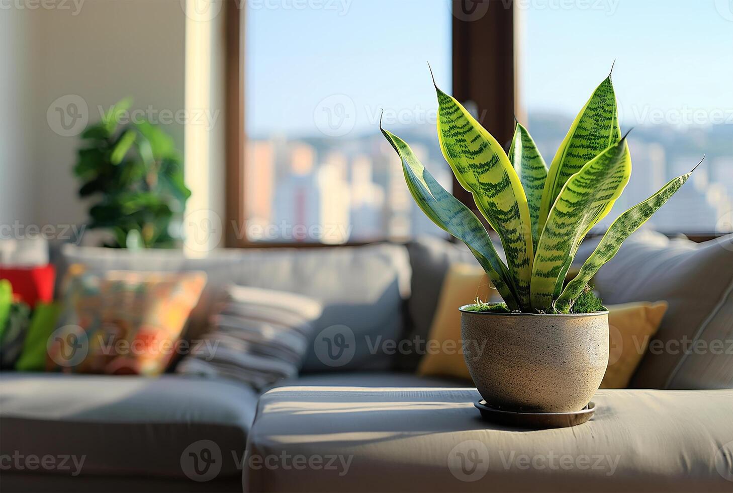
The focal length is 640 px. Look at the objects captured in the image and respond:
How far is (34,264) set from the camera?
2.54 m

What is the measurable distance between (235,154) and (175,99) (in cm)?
42

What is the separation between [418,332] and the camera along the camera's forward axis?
88.1 inches

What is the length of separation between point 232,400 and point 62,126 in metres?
2.46

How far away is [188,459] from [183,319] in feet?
2.08

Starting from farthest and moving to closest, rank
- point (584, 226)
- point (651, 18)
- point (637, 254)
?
point (651, 18) → point (637, 254) → point (584, 226)

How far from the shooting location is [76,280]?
90.6 inches

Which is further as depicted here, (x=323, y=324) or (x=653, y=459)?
(x=323, y=324)

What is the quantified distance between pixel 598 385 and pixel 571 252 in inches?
6.6

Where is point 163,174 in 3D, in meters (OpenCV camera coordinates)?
(-0.99, -0.35, 3.11)

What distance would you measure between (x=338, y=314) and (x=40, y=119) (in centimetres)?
233

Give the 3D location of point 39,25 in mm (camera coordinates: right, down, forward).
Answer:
(-1799, -1212, 3518)

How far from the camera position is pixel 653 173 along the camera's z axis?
294cm

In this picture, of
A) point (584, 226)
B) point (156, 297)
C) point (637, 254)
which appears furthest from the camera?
point (156, 297)

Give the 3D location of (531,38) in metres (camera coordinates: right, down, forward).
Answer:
(0.79, -0.99, 3.07)

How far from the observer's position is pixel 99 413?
1753 millimetres

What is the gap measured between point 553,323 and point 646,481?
0.20m

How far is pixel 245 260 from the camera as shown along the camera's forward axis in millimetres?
2436

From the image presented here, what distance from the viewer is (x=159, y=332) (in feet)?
7.08

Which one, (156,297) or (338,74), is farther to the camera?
(338,74)

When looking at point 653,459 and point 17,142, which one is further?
point 17,142

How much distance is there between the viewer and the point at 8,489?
1.76 metres

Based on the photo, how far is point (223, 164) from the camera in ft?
11.6
